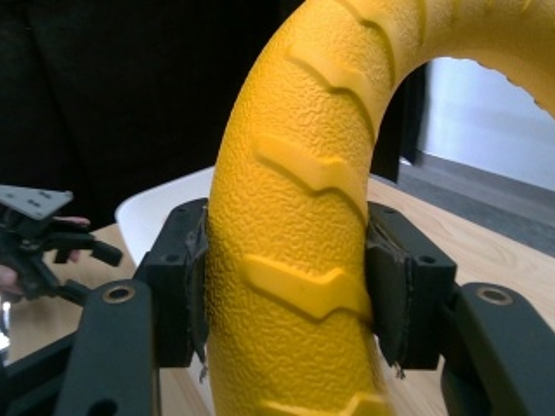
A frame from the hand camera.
The segment joining the surface at <63, 309> and the surface at <248, 195> has a length of 19.9 inches.
Seen from the camera, the surface at <385, 129> lies at a depth of 59.4 inches.
The vector from the surface at <32, 89> to the surface at <316, 163> has a length of 52.8 inches.
